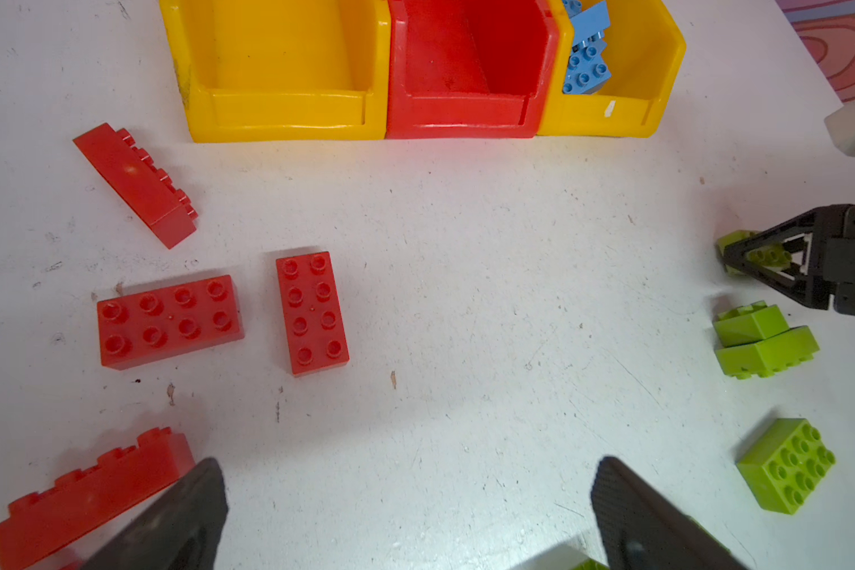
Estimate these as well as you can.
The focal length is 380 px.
Would pulling the red lego located at (135,178) to the right bring it closer to the centre of the photo?
(A) no (B) yes
B

Would a right-to-left scan of this photo reach the studs-up red brick located at (305,273) before the red lego located at (135,178)?
(A) yes (B) no
A

